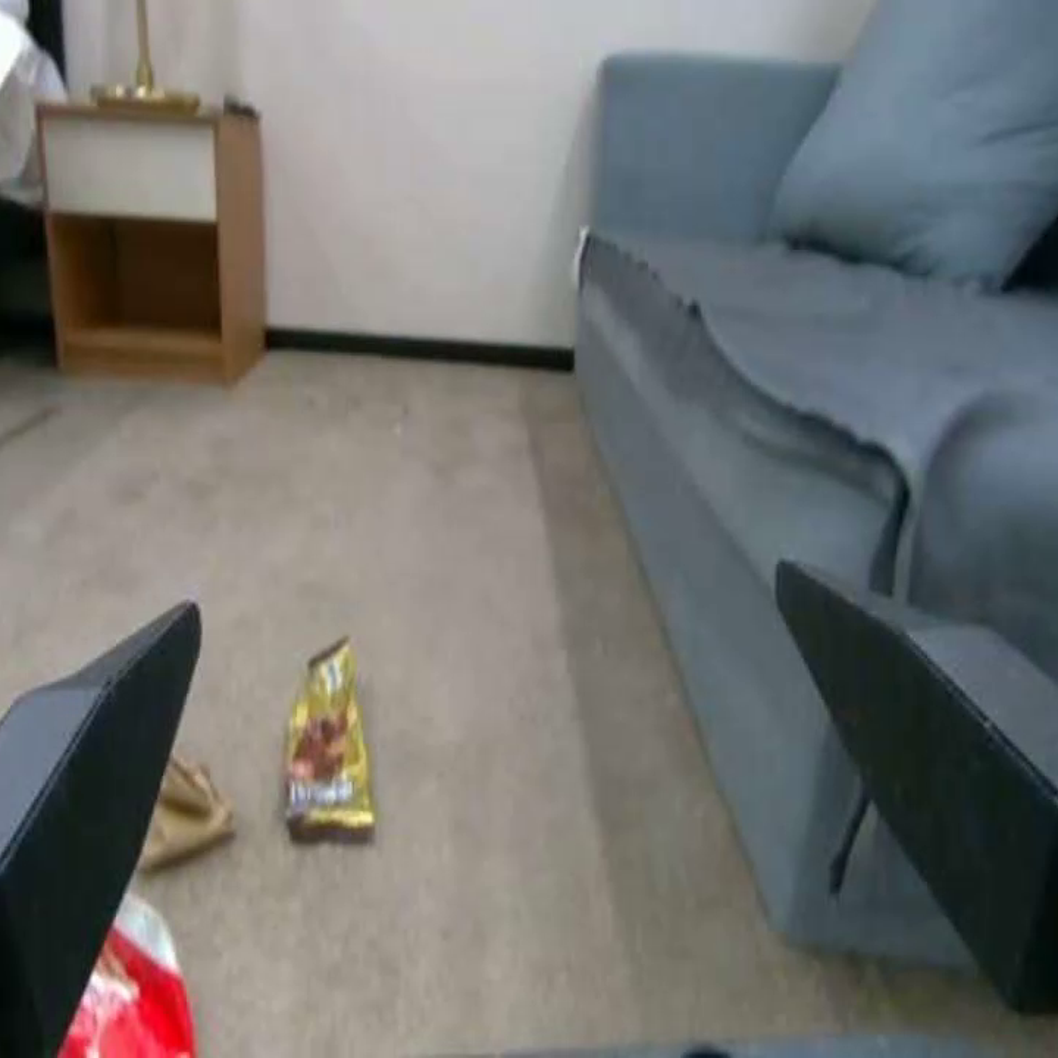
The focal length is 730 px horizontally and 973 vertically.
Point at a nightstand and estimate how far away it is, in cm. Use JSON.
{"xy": [155, 243], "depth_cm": 183.7}
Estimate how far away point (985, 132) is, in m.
1.017
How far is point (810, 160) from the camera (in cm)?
140.6
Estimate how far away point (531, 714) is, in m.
0.745
